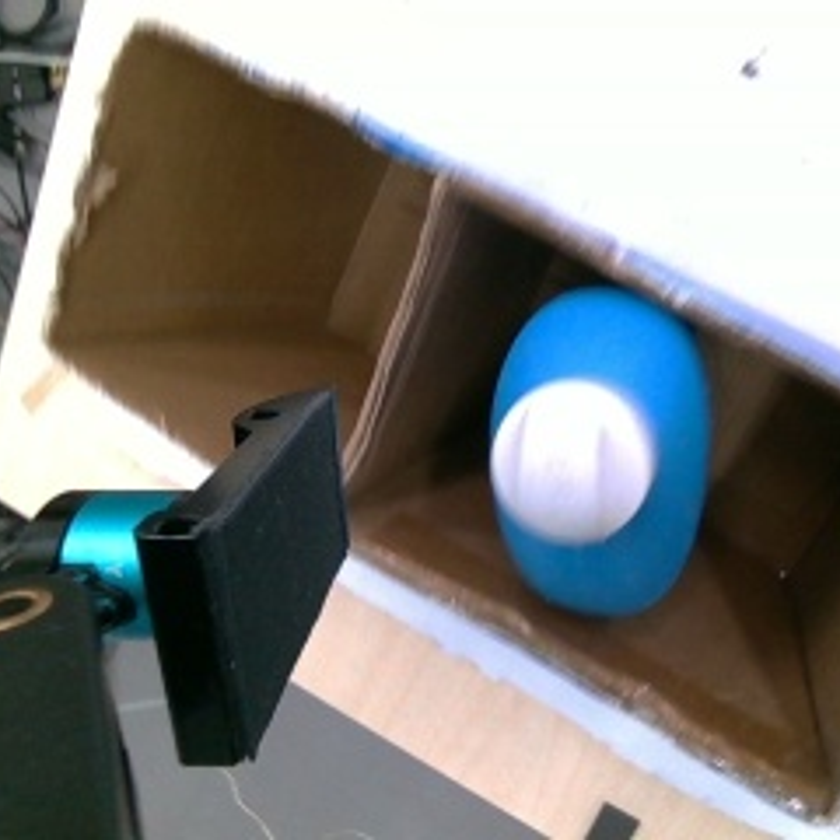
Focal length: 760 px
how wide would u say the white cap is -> Probably around 3.2 centimeters.
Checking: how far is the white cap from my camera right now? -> Somewhere near 14.6 centimeters.
